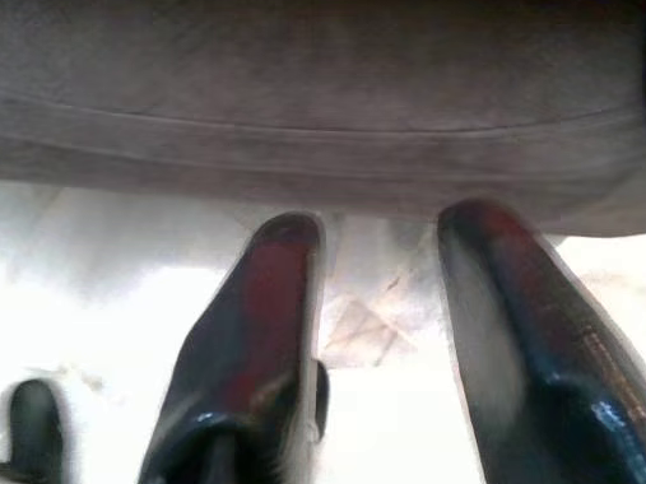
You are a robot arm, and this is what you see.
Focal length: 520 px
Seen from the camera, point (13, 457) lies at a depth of 590 millimeters.
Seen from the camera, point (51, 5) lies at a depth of 278 millimeters.
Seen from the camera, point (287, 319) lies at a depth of 64 millimeters.
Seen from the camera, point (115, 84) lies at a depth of 297 millimeters.
